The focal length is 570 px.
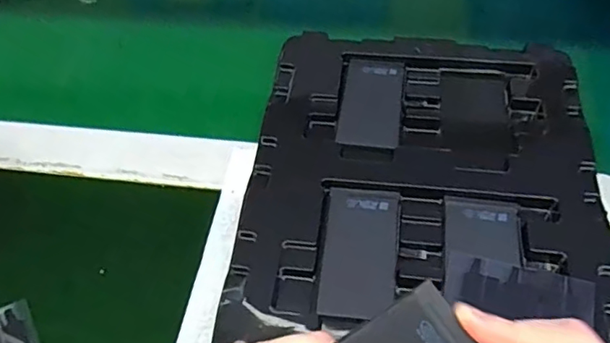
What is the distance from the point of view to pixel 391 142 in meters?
0.392

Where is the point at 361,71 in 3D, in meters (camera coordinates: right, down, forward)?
(0.043, -0.077, 0.438)

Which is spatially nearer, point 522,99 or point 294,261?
point 294,261

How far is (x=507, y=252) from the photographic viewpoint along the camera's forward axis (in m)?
0.334

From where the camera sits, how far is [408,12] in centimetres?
57.6

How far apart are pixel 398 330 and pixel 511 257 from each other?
147 mm

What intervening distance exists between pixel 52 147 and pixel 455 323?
33.4 centimetres

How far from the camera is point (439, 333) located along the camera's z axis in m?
0.208

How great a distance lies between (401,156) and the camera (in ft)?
1.250

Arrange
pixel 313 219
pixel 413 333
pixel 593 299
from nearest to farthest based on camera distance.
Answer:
pixel 413 333 → pixel 593 299 → pixel 313 219

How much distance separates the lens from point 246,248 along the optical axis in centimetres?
34.6

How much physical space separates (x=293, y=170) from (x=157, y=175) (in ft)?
0.316

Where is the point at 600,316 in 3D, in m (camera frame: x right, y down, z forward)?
(0.159, 0.078, 0.304)

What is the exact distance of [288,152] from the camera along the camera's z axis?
38.9cm

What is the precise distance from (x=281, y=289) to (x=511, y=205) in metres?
0.152

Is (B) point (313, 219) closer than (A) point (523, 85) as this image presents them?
Yes

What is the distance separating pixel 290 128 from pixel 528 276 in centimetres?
18.4

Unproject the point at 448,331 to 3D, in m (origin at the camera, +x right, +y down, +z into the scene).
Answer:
(0.052, 0.058, 0.207)

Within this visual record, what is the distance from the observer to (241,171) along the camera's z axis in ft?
1.294

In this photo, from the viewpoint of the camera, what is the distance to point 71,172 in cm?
40.2

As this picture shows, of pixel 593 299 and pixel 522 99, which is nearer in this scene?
pixel 593 299

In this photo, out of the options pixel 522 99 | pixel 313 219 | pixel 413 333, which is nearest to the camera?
pixel 413 333

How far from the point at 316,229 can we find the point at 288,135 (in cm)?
8.2
